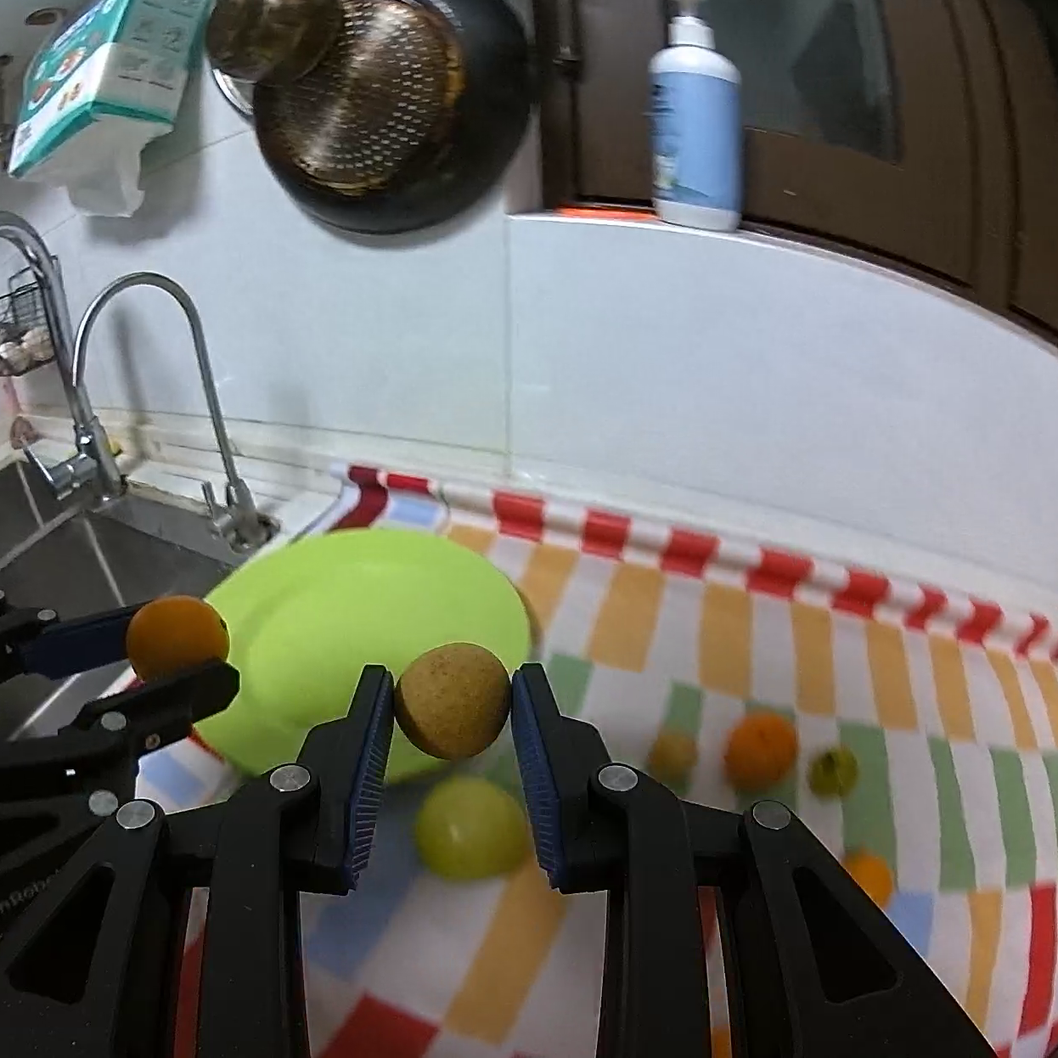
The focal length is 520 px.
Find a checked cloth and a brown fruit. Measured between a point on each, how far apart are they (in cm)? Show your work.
Checked cloth: at (742, 634), depth: about 31.7 cm
Brown fruit: at (453, 712), depth: about 11.1 cm
Difference across the image: about 20.1 cm
Depth difference = 31.7 - 11.1 = 20.6 cm
Total distance = sqrt(difference across the image^2 + depth difference^2) = sqrt(20.1^2 + 20.6^2) = 28.8 cm
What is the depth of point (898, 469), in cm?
27.2
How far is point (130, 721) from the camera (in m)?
0.109
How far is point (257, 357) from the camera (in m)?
0.467
